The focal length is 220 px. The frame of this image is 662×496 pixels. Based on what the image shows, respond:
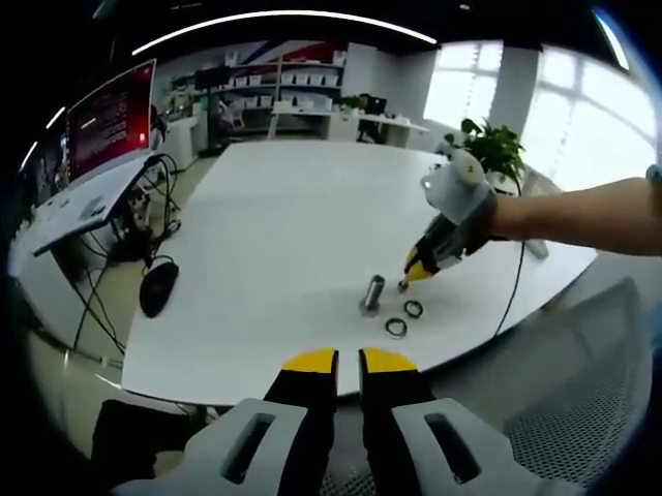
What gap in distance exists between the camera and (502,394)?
0.227m

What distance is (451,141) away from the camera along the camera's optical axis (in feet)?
2.898

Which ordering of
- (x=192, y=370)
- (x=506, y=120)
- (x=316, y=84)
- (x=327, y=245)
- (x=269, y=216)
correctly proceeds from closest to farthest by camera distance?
(x=192, y=370), (x=327, y=245), (x=269, y=216), (x=506, y=120), (x=316, y=84)

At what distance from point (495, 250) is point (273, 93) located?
5428 millimetres

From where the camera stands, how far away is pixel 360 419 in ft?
0.693

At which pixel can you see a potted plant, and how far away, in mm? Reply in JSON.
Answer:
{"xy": [493, 145], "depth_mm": 729}

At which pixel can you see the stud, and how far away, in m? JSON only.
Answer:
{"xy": [372, 293], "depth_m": 0.302}

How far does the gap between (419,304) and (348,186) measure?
0.445 metres

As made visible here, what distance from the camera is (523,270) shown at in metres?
0.468

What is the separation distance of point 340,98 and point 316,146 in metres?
2.895

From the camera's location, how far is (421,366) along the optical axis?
0.267 metres

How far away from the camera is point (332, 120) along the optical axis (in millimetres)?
2698

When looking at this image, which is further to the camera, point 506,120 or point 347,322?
point 506,120

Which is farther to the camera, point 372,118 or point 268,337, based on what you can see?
point 372,118

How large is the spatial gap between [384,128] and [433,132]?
48.38 inches

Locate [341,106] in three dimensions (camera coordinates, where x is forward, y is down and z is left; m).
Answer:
(3.070, -2.416, 0.042)

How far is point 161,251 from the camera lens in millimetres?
358

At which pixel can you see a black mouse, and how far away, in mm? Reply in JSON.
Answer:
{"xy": [159, 286], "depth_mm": 273}

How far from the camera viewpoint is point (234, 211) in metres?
0.491

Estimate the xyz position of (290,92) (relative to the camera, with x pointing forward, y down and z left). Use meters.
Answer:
(4.028, -3.750, 1.271)
